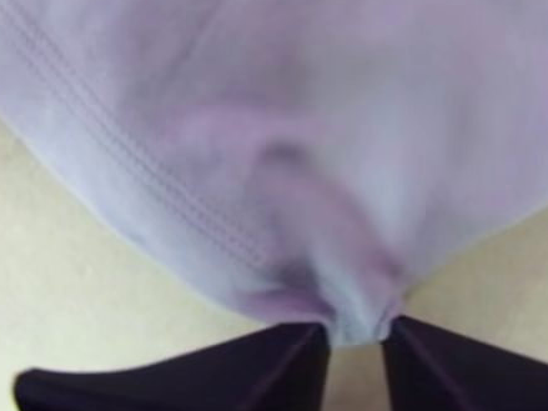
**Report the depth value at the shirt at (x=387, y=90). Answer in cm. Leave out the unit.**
8.5

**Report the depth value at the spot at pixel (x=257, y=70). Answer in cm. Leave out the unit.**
8.2

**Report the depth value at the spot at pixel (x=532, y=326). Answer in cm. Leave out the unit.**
12.6

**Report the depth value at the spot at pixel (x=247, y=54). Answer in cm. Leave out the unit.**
8.0

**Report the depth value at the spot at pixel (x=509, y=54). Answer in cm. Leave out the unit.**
8.2

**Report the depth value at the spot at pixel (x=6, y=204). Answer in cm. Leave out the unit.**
8.9

